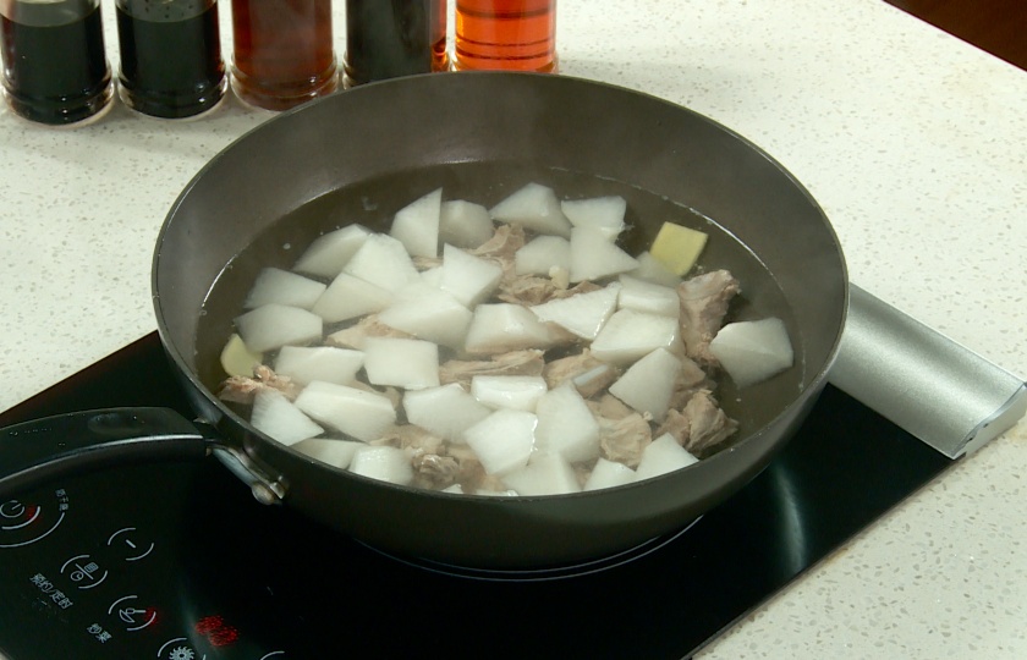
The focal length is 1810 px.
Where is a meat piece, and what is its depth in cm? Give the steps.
Location: (492, 367)
Edges: (439, 374), (543, 359)
Apparent size = sqrt((543 - 439)^2 + (374 - 359)^2) = 105 px
Real size: about 4.5 cm
Depth = focal length * real size / apparent size = 1810 * 4.5 / 105 = 77.6 cm
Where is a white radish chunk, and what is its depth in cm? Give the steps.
Location: (347, 410)
Edges: (297, 396), (395, 422)
Apparent size = sqrt((395 - 297)^2 + (422 - 396)^2) = 101 px
Real size: about 4.1 cm
Depth = focal length * real size / apparent size = 1810 * 4.1 / 101 = 73.5 cm
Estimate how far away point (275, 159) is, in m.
0.828
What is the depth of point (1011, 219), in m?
0.918
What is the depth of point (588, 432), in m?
0.730
